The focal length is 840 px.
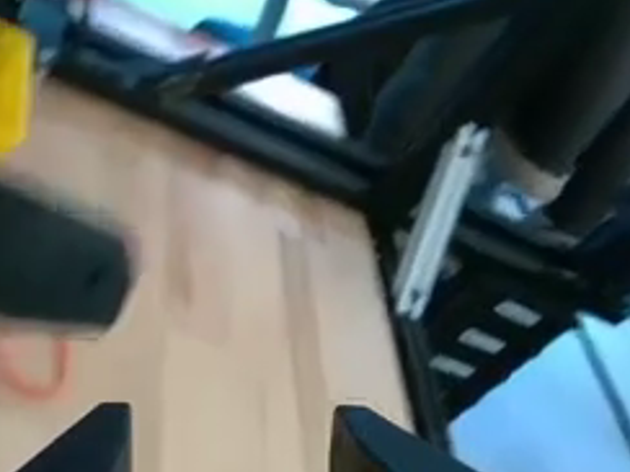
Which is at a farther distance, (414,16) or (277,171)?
(277,171)

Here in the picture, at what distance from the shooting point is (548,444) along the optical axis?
2369 mm

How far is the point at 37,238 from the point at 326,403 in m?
0.383

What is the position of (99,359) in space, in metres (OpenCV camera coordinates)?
(-0.119, 0.069, 0.449)

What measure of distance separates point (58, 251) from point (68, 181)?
37.8 centimetres

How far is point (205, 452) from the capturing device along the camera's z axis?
449 mm

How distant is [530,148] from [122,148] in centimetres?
88.2

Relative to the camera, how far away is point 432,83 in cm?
112.3

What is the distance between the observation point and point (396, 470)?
0.087 meters

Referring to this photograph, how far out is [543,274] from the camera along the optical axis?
2.665ft

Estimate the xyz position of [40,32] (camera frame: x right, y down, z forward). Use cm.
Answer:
(-19.9, -14.9, 59.1)

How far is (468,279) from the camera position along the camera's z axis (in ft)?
2.609

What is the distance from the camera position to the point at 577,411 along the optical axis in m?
2.589

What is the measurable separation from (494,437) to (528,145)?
3.619ft

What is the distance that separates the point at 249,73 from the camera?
25.40 inches

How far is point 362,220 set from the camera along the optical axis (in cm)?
73.9

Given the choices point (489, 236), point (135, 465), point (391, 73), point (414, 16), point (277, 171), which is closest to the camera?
point (135, 465)

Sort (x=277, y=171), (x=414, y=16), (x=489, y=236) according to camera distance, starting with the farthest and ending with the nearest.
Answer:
(x=489, y=236) → (x=277, y=171) → (x=414, y=16)

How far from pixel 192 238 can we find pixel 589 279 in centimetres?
43.4

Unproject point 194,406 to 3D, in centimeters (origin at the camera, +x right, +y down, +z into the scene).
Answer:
(-6.9, 9.7, 46.8)

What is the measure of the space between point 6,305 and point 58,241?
0.062ft

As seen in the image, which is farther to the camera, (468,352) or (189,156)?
(468,352)
